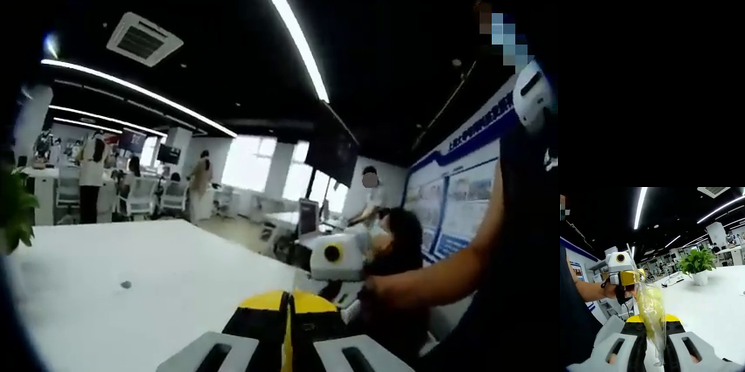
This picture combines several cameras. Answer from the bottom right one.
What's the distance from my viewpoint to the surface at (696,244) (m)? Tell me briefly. About 4.6 meters from the camera.
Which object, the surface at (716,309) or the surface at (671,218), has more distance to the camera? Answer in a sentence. The surface at (671,218) is the more distant one.
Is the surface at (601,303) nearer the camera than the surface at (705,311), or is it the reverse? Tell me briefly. Closer: the surface at (705,311)
